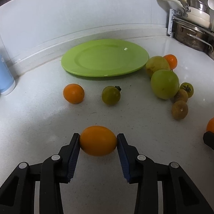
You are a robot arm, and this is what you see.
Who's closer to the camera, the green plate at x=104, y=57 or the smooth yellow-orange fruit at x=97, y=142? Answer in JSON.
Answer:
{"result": "smooth yellow-orange fruit"}
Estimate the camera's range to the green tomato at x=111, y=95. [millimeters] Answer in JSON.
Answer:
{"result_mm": 162}
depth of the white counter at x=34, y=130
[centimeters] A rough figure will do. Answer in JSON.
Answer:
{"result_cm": 15}
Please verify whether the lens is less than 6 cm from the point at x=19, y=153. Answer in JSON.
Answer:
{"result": false}
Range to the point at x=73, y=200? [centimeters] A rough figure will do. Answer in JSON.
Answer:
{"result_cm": 9}
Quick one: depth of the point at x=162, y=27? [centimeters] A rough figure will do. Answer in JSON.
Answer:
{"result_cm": 44}
